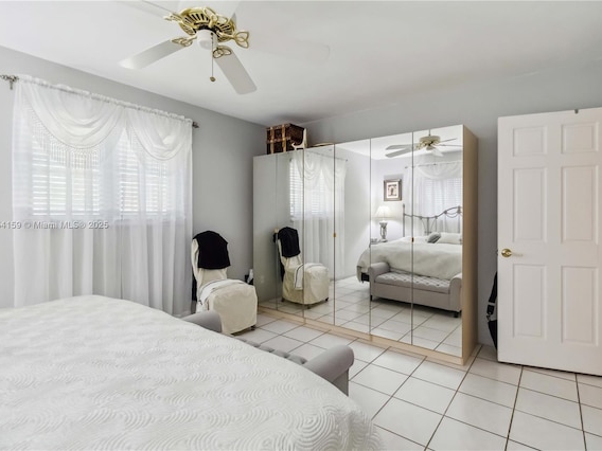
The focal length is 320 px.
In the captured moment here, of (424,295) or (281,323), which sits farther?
(281,323)

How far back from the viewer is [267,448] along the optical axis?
86 centimetres

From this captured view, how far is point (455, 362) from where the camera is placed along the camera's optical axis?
272cm

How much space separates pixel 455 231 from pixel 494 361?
1.21 m

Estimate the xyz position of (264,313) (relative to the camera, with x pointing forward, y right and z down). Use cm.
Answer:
(420, -47, 116)

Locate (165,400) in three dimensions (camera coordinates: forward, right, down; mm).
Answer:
(1069, -443, 577)

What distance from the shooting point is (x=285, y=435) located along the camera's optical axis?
0.91 meters

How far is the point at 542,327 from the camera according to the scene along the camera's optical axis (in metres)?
2.60

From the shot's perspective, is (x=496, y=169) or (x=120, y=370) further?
(x=496, y=169)

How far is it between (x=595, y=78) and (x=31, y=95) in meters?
4.57

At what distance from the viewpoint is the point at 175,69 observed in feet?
9.25

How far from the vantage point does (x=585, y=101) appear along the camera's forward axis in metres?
2.62

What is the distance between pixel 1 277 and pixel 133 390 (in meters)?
2.23

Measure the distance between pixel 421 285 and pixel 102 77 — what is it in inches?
140

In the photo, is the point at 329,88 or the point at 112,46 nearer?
the point at 112,46

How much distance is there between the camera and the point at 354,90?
3.26 m

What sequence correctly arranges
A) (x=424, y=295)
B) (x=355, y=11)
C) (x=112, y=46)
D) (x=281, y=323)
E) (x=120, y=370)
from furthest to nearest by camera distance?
(x=281, y=323) → (x=424, y=295) → (x=112, y=46) → (x=355, y=11) → (x=120, y=370)

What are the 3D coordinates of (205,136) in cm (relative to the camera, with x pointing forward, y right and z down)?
(390, -115, -108)

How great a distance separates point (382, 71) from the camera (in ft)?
9.26

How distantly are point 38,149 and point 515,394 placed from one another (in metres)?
4.10

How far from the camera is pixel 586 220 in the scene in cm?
244

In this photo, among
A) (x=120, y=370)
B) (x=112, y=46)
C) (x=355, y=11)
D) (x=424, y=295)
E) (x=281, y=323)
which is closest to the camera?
(x=120, y=370)

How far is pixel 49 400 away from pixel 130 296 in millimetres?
2282
